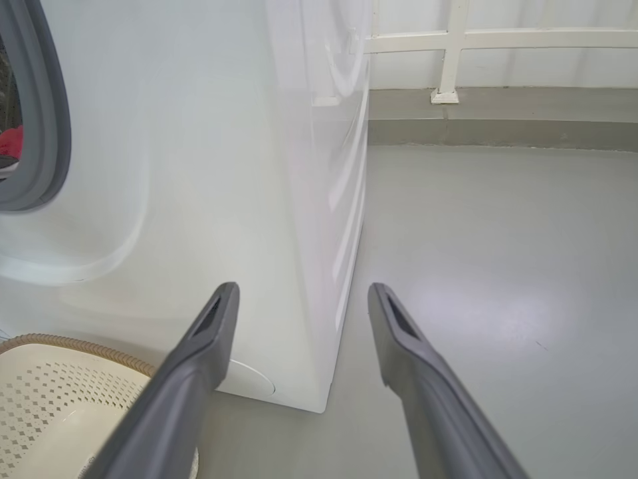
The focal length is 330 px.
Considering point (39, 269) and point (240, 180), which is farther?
point (39, 269)

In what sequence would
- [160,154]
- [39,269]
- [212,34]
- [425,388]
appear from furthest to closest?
[39,269] > [160,154] > [212,34] > [425,388]

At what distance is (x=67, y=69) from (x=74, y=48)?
15 millimetres

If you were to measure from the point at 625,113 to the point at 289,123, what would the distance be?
0.978m

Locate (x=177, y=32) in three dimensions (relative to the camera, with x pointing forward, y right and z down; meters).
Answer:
(0.125, -0.057, -0.083)

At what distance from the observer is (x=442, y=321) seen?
500 mm

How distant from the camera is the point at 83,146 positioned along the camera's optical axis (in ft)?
0.646

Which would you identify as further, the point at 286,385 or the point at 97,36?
the point at 286,385

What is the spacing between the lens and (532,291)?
53.0cm

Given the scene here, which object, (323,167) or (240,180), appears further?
(323,167)

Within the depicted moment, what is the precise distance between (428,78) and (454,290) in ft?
2.110

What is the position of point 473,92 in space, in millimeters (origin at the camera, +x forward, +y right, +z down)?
(913, 418, -400)

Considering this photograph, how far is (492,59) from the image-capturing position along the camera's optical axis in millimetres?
892

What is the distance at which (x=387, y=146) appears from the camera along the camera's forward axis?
0.878 meters

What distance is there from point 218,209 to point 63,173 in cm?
13.2

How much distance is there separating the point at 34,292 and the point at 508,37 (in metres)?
1.008

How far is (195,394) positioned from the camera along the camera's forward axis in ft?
0.217

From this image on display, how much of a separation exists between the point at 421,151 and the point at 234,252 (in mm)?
745

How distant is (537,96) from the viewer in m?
0.870

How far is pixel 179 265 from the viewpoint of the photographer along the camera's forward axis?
0.232m

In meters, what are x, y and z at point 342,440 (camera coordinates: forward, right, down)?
(0.385, 0.027, 0.238)

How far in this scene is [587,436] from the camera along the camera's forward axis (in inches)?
14.88

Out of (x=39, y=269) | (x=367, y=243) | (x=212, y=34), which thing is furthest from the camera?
(x=367, y=243)
